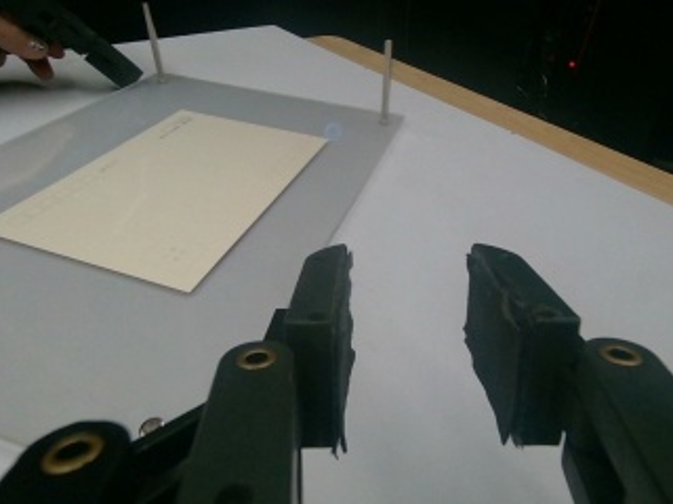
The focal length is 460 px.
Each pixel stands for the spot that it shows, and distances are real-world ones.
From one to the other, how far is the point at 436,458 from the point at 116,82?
15.96 inches

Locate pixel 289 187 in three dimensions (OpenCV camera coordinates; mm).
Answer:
(-30, -42, 304)

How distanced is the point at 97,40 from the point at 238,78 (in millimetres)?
120

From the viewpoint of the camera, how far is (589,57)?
1.807m

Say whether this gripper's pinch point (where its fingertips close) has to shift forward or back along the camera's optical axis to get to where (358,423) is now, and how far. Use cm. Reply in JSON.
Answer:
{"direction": "forward", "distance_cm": 6.5}

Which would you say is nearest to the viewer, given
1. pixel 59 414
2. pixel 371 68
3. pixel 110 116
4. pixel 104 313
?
pixel 59 414

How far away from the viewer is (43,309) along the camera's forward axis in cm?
21.6

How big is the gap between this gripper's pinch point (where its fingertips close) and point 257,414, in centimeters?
6.1

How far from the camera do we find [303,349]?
73 mm

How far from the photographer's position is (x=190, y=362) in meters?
0.196

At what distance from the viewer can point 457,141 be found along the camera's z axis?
0.371m

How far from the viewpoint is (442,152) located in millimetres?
356

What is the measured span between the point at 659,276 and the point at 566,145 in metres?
0.210

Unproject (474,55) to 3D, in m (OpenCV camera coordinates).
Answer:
(0.501, -0.715, 1.622)

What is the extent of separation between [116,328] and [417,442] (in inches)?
5.44

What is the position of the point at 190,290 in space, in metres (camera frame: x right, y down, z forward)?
(-0.071, 0.019, 0.228)

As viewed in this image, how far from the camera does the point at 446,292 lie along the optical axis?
234 mm

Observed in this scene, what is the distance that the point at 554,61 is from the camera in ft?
5.985

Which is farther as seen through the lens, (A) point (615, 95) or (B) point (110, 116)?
(A) point (615, 95)

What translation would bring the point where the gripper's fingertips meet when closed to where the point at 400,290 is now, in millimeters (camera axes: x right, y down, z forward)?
(16, 14, 122)

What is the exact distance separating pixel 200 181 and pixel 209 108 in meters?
0.122

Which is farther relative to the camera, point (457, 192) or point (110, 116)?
point (110, 116)

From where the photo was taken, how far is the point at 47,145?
33.2cm

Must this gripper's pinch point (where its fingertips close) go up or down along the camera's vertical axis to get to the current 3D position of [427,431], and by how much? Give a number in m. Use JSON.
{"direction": "down", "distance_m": 0.063}

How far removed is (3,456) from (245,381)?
0.151 m

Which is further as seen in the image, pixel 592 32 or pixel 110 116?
pixel 592 32

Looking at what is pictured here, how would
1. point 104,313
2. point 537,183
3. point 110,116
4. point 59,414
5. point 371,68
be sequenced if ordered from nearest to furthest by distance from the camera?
point 59,414
point 104,313
point 537,183
point 110,116
point 371,68
